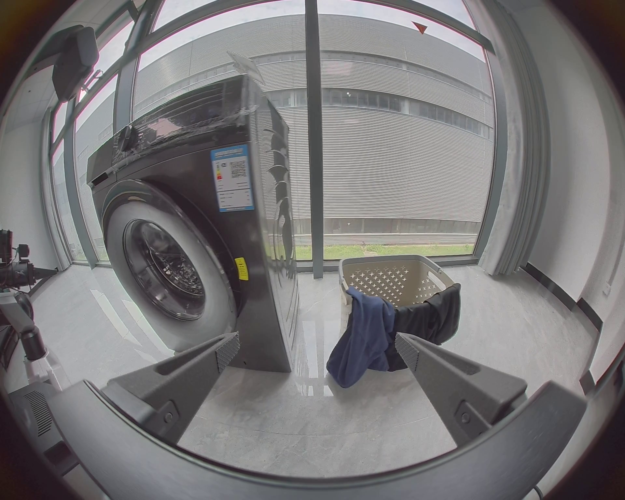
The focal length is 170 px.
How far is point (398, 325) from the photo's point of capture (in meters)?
0.416

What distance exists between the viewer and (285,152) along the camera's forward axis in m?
0.499

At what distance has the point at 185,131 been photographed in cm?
20.7

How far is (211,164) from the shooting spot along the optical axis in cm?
24.3

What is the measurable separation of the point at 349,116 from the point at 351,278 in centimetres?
91.2

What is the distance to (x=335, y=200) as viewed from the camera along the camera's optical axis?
105.3 centimetres

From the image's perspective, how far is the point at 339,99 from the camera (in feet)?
2.547

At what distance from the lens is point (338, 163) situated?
0.953 m

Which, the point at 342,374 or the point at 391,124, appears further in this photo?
the point at 391,124

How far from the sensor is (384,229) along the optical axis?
1.143 metres

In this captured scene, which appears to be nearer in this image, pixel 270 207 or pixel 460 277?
pixel 270 207

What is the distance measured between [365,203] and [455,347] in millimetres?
949

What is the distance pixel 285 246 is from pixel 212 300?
9.86 inches

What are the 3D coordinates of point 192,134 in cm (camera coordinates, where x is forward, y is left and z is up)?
(21.3, 20.2, 19.3)

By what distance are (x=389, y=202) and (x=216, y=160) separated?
1072 millimetres

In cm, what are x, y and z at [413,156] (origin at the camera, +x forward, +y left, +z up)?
(91.3, -65.5, 60.6)

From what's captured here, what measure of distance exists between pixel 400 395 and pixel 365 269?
0.491m

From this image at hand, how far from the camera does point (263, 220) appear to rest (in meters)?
0.305

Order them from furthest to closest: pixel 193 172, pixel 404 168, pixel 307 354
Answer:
1. pixel 404 168
2. pixel 307 354
3. pixel 193 172

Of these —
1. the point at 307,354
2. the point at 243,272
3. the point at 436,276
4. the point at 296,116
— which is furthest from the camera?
the point at 296,116

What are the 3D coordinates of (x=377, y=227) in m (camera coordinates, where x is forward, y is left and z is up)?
(1.134, -0.450, 0.154)

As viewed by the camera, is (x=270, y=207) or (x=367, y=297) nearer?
(x=270, y=207)

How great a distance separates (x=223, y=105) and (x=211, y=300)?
1.221 ft
